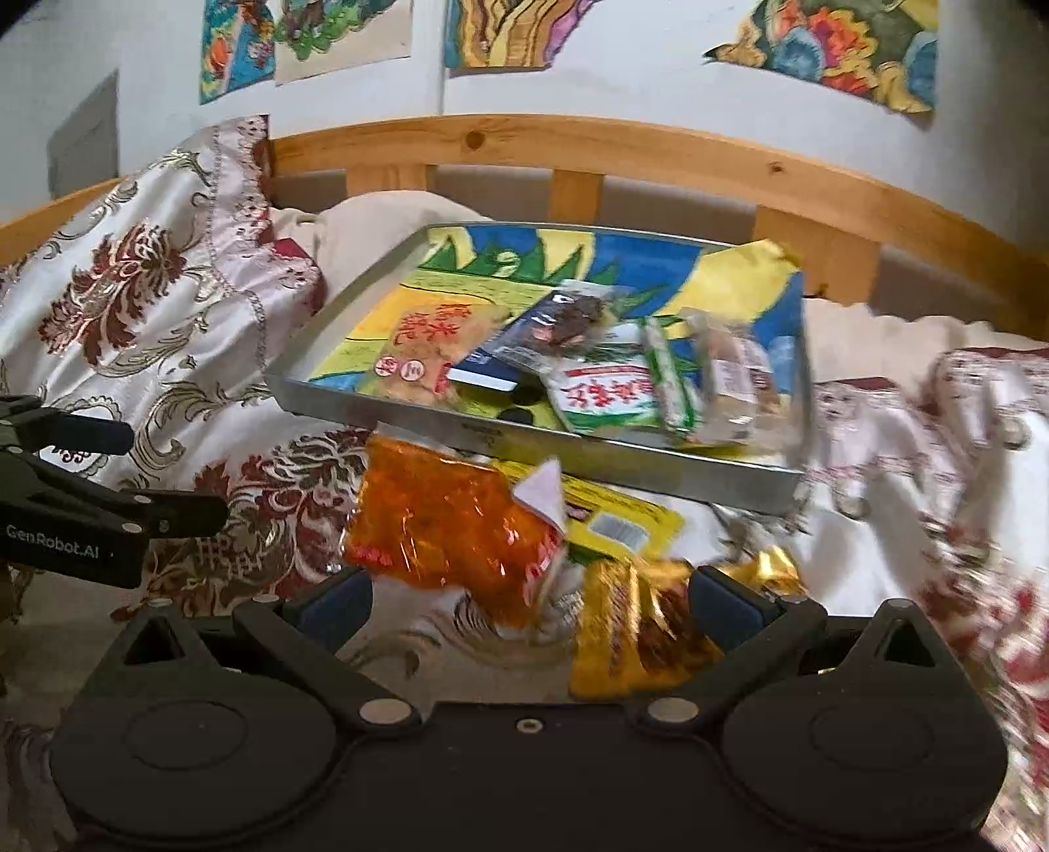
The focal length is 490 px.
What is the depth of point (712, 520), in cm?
23.0
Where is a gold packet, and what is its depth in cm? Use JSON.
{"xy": [639, 640], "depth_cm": 18.1}
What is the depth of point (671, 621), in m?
0.18
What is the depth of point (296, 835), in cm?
3.3
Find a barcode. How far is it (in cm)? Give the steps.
Position in the image: (606, 525)
Edge pixels: (594, 518), (646, 543)
Apparent size = √((646 − 594)² + (543 − 518)²) = 58 px
Real size ≈ 2.7 cm
Depth = focal length × real size / apparent size = 490 × 2.7 / 58 = 22.8 cm
